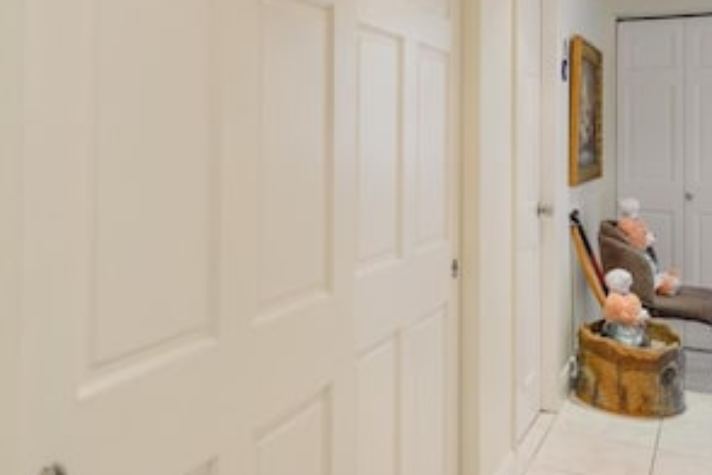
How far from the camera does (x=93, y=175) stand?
3.20 feet

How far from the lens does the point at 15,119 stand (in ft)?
2.73

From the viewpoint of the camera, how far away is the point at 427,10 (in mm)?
2116

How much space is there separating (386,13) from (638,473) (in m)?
2.28

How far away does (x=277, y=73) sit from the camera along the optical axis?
137cm

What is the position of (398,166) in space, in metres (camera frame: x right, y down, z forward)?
(0.11, -0.20, 1.99)

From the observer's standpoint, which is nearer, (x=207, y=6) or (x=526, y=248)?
(x=207, y=6)

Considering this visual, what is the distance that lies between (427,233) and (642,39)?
3356 millimetres

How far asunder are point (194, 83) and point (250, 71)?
0.15 metres

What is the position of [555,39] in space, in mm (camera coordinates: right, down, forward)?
(966, -972, 3561)

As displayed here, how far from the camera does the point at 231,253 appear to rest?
4.15 ft

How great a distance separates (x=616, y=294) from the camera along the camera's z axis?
3.83 metres

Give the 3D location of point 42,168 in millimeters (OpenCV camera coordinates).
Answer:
(-393, -87, 883)

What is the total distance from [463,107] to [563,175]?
1500 millimetres

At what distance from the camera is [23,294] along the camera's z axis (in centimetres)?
87

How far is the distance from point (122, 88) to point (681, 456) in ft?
10.2

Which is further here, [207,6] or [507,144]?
[507,144]

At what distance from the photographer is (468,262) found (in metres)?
2.51

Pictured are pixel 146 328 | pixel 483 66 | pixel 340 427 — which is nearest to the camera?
pixel 146 328

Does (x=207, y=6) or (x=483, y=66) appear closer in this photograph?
(x=207, y=6)

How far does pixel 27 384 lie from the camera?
0.90 metres

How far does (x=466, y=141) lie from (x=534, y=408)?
1.67 m

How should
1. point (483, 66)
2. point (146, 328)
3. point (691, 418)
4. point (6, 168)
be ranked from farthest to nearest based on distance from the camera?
point (691, 418)
point (483, 66)
point (146, 328)
point (6, 168)
